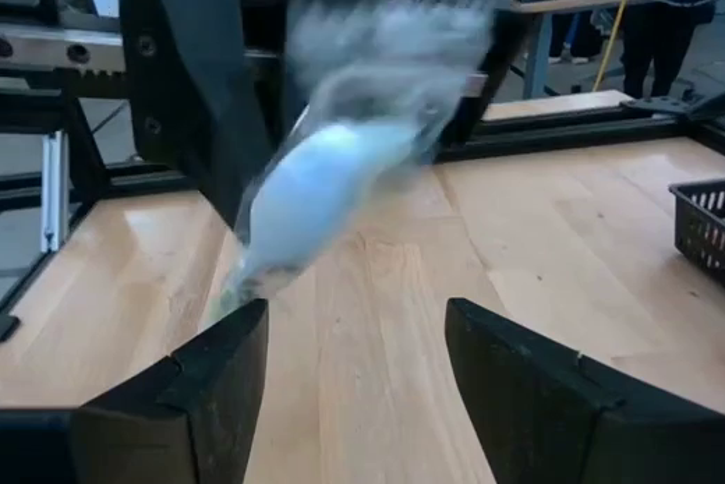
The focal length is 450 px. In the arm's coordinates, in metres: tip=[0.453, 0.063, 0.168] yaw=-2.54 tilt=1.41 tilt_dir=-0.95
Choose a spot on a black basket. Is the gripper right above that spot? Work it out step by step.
Black basket: pixel (714, 202)
Spot straight below the gripper: below the image
Error right in the image ≈ 0.291 m
Error up in the image ≈ 0.231 m
Image right, in the arm's axes = (cos(yaw), sin(yaw)) = (cos(-2.54), sin(-2.54)) = (-0.824, -0.566)
Image up, in the arm's axes = (-sin(yaw), cos(yaw)) = (0.566, -0.824)
Move = error right × image right + error up × image up = 0.291 × (-0.824, -0.566) + 0.231 × (0.566, -0.824) = (-0.109, -0.355) m
New position = tip + move = (0.453, 0.063) + (-0.109, -0.355) = (0.344, -0.292) m
Length of the move = √((-0.109)² + (-0.355)²) = 0.371 m
Lined up (within 0.02 m)? 0.371 ≥ 0.02, so no
